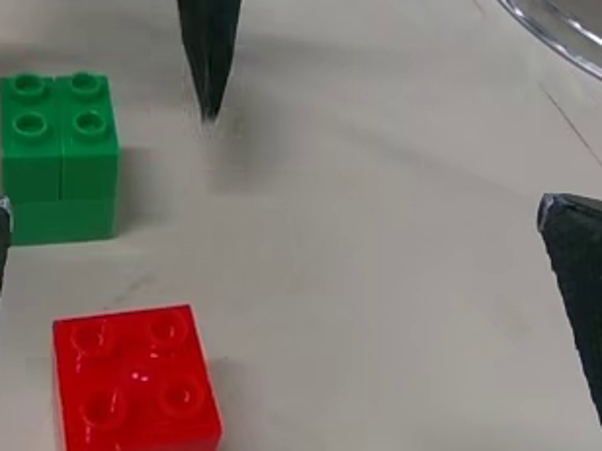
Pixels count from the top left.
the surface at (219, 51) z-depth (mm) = 204
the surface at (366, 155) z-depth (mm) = 265
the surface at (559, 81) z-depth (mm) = 320
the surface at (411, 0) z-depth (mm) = 337
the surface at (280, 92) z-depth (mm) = 274
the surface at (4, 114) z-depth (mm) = 195
